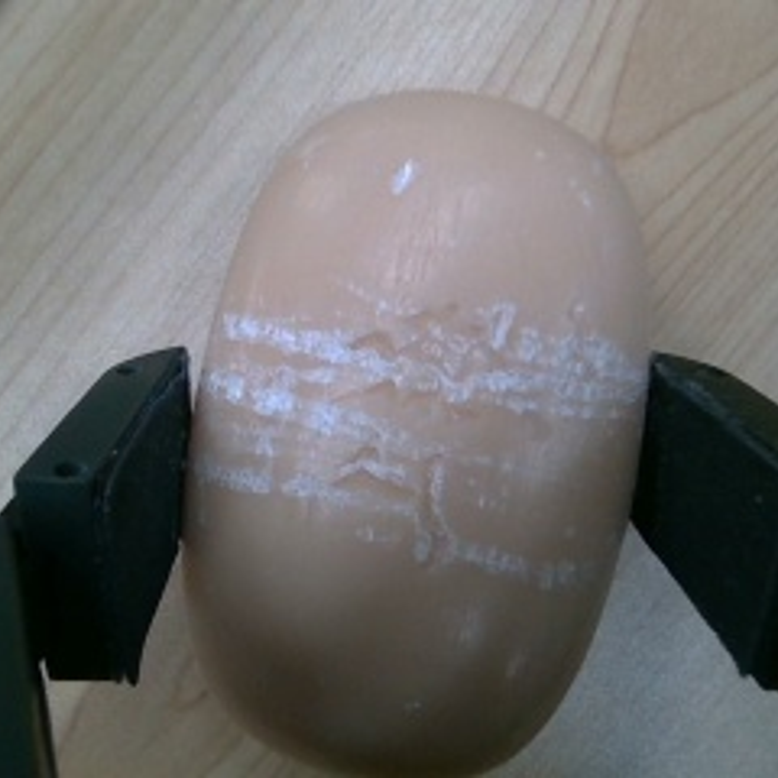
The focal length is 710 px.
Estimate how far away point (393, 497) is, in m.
0.076
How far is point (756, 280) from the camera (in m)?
0.110
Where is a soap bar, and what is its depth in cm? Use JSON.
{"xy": [426, 377], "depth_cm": 7.7}
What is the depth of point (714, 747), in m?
0.107
